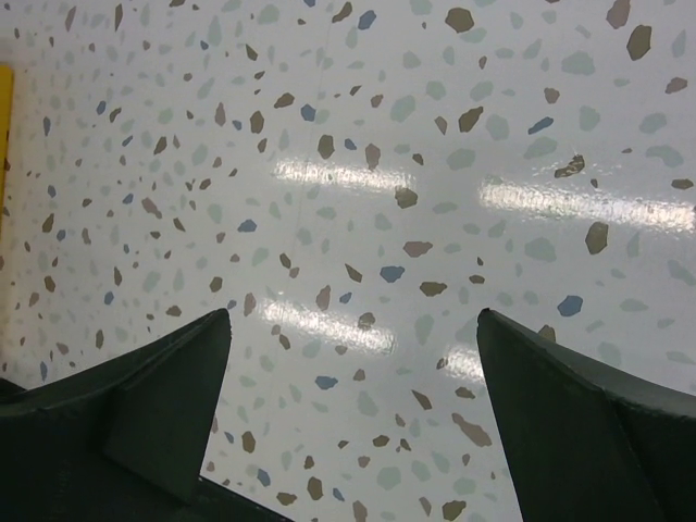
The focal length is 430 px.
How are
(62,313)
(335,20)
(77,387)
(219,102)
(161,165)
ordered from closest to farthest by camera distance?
(77,387), (335,20), (219,102), (161,165), (62,313)

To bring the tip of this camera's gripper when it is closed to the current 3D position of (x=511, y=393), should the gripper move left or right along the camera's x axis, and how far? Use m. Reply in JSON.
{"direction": "right", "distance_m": 0.044}

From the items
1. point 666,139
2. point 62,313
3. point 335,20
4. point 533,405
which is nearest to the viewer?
point 533,405

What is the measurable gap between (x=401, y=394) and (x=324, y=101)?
0.233 metres

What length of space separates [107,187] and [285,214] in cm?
21.6

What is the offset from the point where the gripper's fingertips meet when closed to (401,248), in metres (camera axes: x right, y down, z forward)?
(0.034, -0.032, 0.164)

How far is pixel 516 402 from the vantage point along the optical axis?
114 mm

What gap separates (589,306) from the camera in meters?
0.266

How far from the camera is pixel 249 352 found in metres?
0.367

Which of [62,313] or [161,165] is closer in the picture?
[161,165]

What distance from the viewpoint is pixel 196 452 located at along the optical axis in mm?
117

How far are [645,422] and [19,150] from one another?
629mm

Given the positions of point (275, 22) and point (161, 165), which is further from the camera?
point (161, 165)

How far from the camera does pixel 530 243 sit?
0.918 ft

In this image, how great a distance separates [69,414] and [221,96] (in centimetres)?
36.3

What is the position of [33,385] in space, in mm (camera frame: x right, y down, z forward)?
(-372, 135, 486)

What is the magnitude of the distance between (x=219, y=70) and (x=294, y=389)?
28.5cm

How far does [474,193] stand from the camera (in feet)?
0.961

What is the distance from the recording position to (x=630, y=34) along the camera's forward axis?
256 mm

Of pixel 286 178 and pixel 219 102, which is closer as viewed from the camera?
pixel 286 178

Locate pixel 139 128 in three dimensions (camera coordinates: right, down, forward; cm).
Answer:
(-21.2, -13.6, 41.4)

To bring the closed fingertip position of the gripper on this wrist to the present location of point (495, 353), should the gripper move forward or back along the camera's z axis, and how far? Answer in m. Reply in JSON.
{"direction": "back", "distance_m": 0.018}

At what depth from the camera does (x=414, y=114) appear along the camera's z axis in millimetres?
308

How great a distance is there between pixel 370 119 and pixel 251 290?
171 mm

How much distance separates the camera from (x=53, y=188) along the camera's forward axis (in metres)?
0.466

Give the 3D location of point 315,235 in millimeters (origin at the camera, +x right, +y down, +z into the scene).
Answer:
(-32, -26, 341)

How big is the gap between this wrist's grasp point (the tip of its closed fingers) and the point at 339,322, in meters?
0.187
